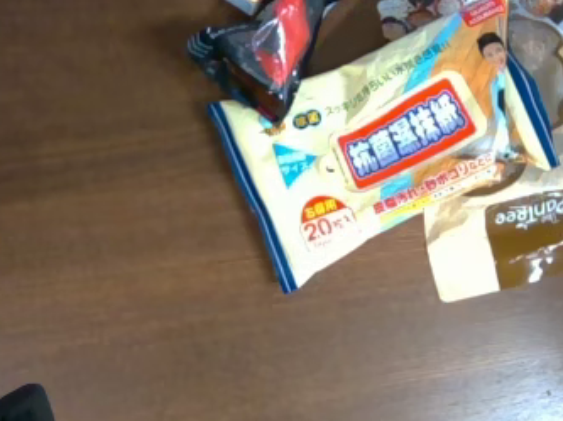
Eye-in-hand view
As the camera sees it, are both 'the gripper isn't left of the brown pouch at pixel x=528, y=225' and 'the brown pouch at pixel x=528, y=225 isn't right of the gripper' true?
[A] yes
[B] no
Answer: [B]
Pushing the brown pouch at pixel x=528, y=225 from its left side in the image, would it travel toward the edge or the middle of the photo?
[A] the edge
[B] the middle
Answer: [A]
